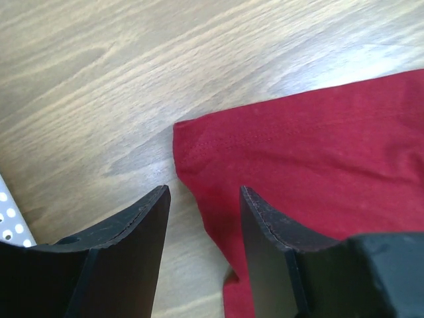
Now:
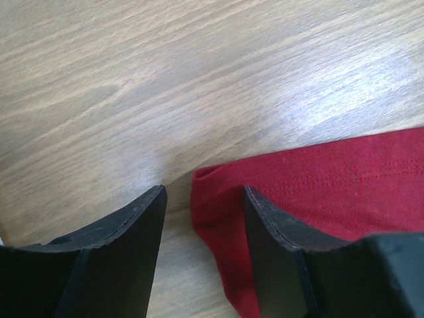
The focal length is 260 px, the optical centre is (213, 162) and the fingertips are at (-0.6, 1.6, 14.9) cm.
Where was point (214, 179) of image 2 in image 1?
[194, 128]
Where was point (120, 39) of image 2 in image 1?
[104, 5]
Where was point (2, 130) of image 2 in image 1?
[4, 93]
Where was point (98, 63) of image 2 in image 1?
[86, 28]
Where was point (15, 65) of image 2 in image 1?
[12, 34]
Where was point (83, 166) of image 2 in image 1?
[77, 123]
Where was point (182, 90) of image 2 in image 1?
[162, 49]
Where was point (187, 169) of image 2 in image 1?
[170, 122]
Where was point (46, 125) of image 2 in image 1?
[43, 87]
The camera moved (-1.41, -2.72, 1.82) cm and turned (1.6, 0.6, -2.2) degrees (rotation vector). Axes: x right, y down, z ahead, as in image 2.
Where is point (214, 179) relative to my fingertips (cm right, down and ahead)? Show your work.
Same point in image 1: (194, 128)
Lens distortion: small
With the camera's turn undone = (194, 128) rotated by (-1.6, -0.6, 2.2) degrees = (193, 135)
Shift in y = 135 − 179 = -44 px
Pixels from centre = 135 − 162 = -27 px
Depth = (focal length × move down − pixels from centre × move ahead) ÷ shift = (260 × (-2.72) − (-27) × 1.82) ÷ (-44) = (-707.2 − (-49.14)) ÷ (-44) = -658.06 ÷ (-44) = 15.0 cm
Right of the camera = (x − centre x) × depth ÷ focal length = (214 − 213) × 15.0 ÷ 260 = 0.1 cm
Down from the camera = (y − centre y) × depth ÷ focal length = (179 − 162) × 15.0 ÷ 260 = 1.0 cm
Offset = (right, down, depth) − fingertips = (0.1, 1.0, 15.0) − (-0.6, 1.6, 14.9) = (0.7, -0.6, 0.1) cm
Is that point where the fingertips would close? maybe
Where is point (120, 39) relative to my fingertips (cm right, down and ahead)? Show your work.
Same point in image 1: (104, 5)
Lens distortion: small
With the camera's turn undone = (104, 5) rotated by (-1.6, -0.6, 2.2) degrees = (109, 10)
Shift in y = 10 − 39 = -29 px
Pixels from centre = 10 − 162 = -152 px
Depth = (focal length × move down − pixels from centre × move ahead) ÷ shift = (260 × (-2.72) − (-152) × 1.82) ÷ (-29) = (-707.2 − (-276.64)) ÷ (-29) = -430.56 ÷ (-29) = 14.8 cm
Right of the camera = (x − centre x) × depth ÷ focal length = (120 − 213) × 14.8 ÷ 260 = -5.3 cm
Down from the camera = (y − centre y) × depth ÷ focal length = (39 − 162) × 14.8 ÷ 260 = -7.0 cm
Offset = (right, down, depth) − fingertips = (-5.3, -7.0, 14.8) − (-0.6, 1.6, 14.9) = (-4.7, -8.6, -0.1) cm
Is that point where the fingertips would close? no
